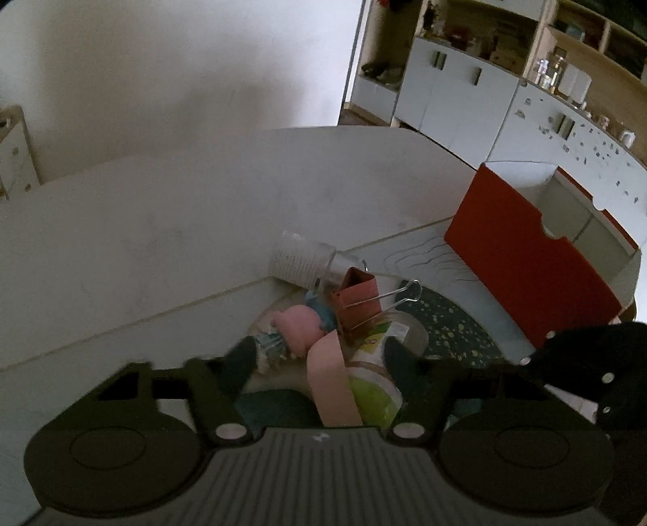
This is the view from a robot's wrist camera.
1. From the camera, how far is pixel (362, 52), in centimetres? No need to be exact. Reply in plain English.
Pixel (362, 52) is at a depth of 240 cm.
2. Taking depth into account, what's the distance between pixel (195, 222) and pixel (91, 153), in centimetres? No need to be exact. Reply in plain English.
The distance separating pixel (195, 222) and pixel (91, 153) is roughly 90 cm.
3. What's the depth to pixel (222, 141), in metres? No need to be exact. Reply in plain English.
Pixel (222, 141) is at a depth of 0.42 m.
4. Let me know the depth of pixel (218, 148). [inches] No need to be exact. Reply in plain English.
The distance between the lens and pixel (218, 148) is 16 in.
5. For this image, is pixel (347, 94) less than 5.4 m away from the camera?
yes
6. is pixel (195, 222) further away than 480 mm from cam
no
